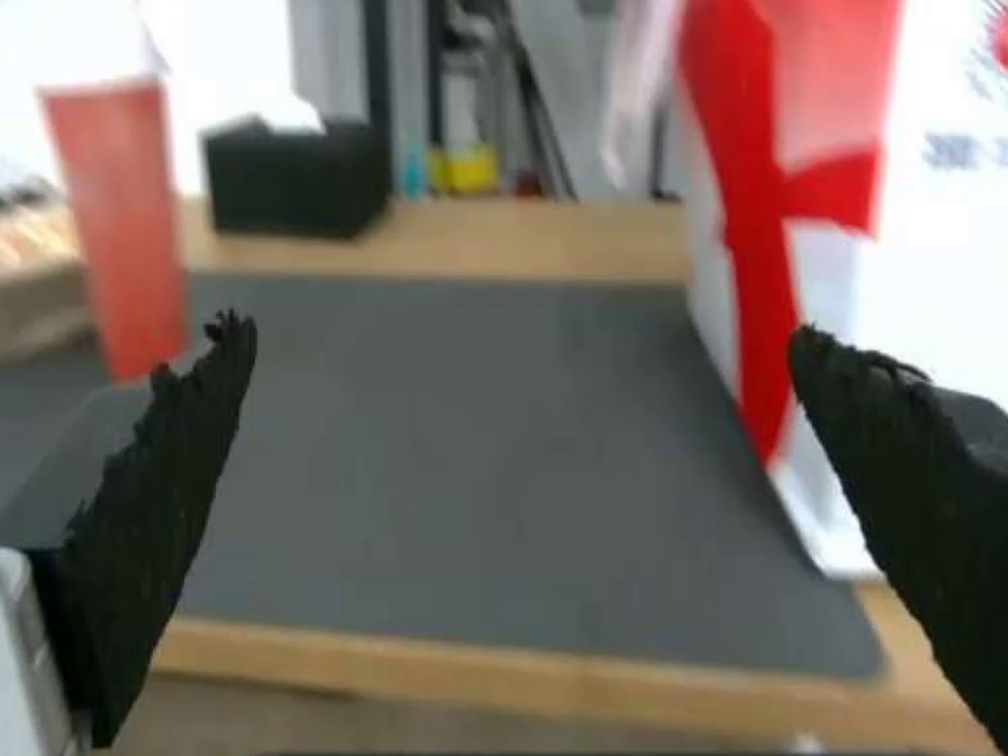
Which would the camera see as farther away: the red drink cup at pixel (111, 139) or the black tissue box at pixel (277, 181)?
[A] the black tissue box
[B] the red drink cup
A
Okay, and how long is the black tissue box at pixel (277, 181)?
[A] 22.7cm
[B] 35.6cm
A
